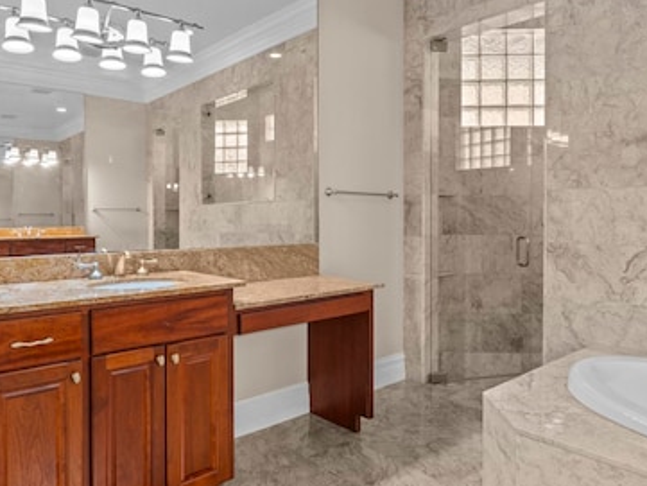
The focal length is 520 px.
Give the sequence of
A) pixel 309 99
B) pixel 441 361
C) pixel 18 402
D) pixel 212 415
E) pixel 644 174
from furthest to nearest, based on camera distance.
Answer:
pixel 441 361 > pixel 309 99 > pixel 644 174 > pixel 212 415 > pixel 18 402

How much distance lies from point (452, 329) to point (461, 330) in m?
0.11

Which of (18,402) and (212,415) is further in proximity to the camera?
(212,415)

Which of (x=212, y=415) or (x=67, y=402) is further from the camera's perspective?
(x=212, y=415)

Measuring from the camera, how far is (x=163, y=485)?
191 cm

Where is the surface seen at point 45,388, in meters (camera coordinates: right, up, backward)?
(-0.87, -0.45, -1.63)

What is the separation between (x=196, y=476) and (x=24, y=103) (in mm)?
1621

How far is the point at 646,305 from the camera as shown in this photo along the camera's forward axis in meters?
2.50

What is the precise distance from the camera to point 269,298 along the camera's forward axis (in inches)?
91.9

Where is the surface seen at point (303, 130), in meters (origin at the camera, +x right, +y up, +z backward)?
(-0.12, 0.66, -2.99)

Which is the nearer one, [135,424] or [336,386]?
[135,424]

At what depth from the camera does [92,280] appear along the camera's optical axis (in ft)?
7.01

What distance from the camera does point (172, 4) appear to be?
247 centimetres

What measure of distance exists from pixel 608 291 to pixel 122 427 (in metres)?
2.28

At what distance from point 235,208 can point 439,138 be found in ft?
4.96

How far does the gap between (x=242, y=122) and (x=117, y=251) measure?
3.11ft

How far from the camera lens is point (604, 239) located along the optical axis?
263 centimetres

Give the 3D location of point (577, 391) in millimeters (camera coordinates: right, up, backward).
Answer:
(886, -516, -1877)

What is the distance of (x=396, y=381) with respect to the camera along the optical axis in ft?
11.5

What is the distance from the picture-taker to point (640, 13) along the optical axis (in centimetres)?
247

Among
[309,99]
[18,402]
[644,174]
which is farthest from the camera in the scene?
[309,99]

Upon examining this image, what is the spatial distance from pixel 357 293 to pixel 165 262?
97cm

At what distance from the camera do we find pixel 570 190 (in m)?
2.74
